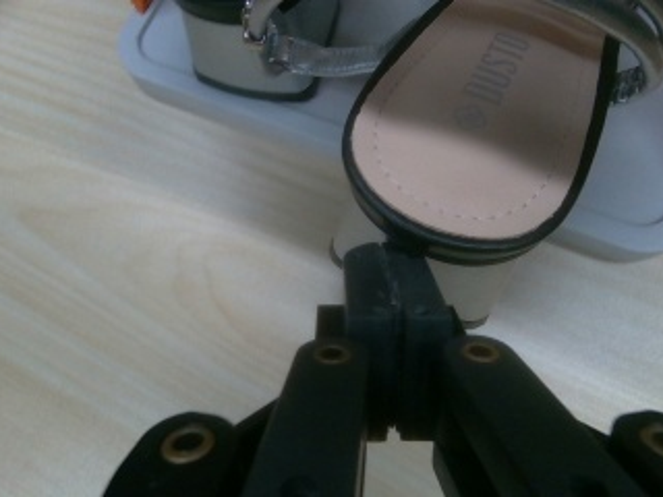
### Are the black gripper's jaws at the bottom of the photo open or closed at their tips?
Closed together

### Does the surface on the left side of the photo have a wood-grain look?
Yes, it has a pale wood-grain look.

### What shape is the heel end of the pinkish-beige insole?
The heel end of the insole is rounded.

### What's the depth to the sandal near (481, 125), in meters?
Around 0.104 metres

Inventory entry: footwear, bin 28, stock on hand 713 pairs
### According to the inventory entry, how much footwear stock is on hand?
713 pairs

